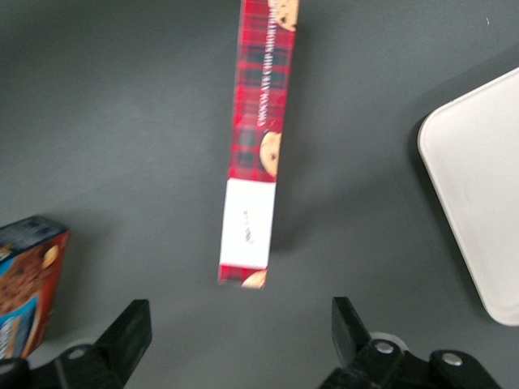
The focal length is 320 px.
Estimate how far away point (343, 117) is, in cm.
32.3
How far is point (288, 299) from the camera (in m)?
0.363
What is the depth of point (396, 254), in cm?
35.1
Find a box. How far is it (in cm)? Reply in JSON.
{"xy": [33, 242], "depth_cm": 30.3}
